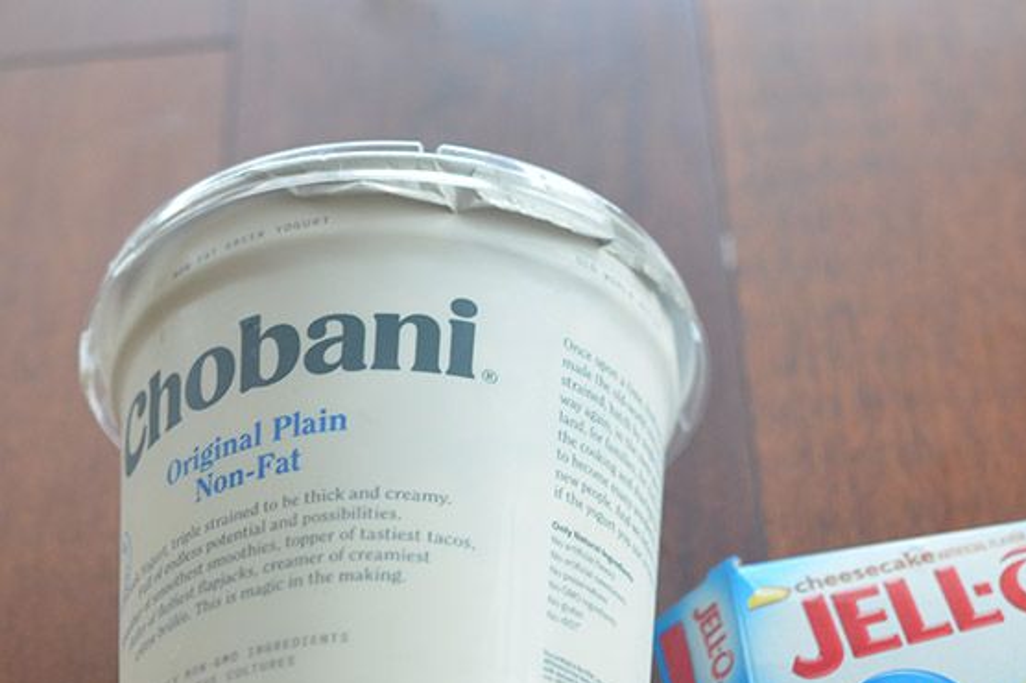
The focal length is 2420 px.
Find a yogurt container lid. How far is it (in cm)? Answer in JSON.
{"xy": [417, 185], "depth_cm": 45.0}
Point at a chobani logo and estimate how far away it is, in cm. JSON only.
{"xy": [307, 355], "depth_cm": 43.9}
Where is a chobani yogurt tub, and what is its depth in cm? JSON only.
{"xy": [384, 556], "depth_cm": 42.4}
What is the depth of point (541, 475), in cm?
44.0
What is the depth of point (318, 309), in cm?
44.2
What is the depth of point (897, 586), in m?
0.499
